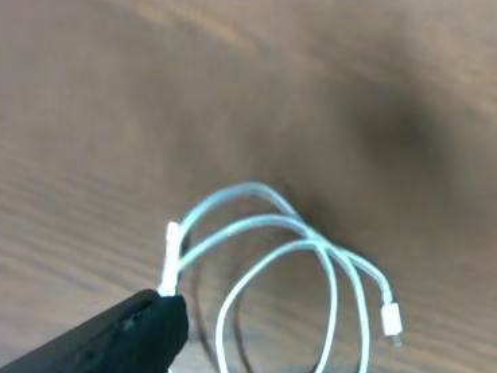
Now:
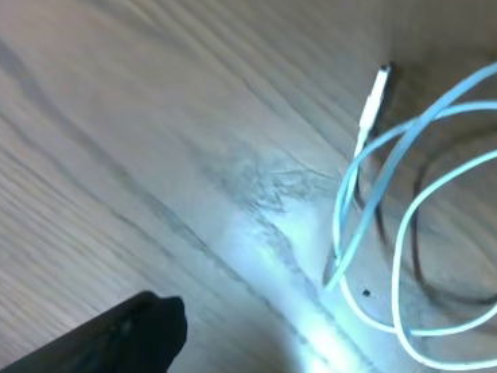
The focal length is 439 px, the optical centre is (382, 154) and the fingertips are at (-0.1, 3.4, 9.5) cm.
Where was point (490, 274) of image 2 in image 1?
[304, 351]
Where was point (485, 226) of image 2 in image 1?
[288, 315]
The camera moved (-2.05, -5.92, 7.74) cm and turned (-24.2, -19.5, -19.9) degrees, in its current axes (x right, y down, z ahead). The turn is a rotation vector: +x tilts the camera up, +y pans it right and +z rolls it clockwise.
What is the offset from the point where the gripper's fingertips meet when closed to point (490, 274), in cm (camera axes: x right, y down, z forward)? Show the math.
Same point in image 1: (304, 351)
Lens distortion: small
Corrected for the turn = (304, 351) rotated by (24.2, 19.5, 19.9) degrees = (428, 145)
Shift in y = 145 - 274 = -129 px
Pixels from centre = 145 - 154 = -9 px
Depth = (focal length * move down - pixels from centre * move ahead) / shift = (439 * (-5.92) - (-9) * 7.74) / (-129) = (-2598.88 - (-69.66)) / (-129) = -2529.22 / (-129) = 19.6 cm
Right of the camera = (x - centre x) * depth / focal length = (490 - 382) * 19.6 / 439 = 4.8 cm
Down from the camera = (y - centre y) * depth / focal length = (274 - 154) * 19.6 / 439 = 5.4 cm
From the fingertips = (right, down, depth) - fingertips = (4.8, 5.4, 19.6) - (-0.1, 3.4, 9.5) = (4.9, 2.0, 10.1) cm
Between the fingers? no
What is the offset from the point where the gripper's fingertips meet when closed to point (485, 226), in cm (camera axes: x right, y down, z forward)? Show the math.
Same point in image 1: (288, 315)
Lens distortion: small
Corrected for the turn = (288, 315) rotated by (24.2, 19.5, 19.9) degrees = (425, 110)
Shift in y = 110 - 226 = -116 px
Pixels from centre = 110 - 154 = -44 px
Depth = (focal length * move down - pixels from centre * move ahead) / shift = (439 * (-5.92) - (-44) * 7.74) / (-116) = (-2598.88 - (-340.56)) / (-116) = -2258.32 / (-116) = 19.5 cm
Right of the camera = (x - centre x) * depth / focal length = (485 - 382) * 19.5 / 439 = 4.6 cm
Down from the camera = (y - centre y) * depth / focal length = (226 - 154) * 19.5 / 439 = 3.2 cm
From the fingertips = (right, down, depth) - fingertips = (4.6, 3.2, 19.5) - (-0.1, 3.4, 9.5) = (4.7, -0.2, 10.0) cm
Between the fingers? no
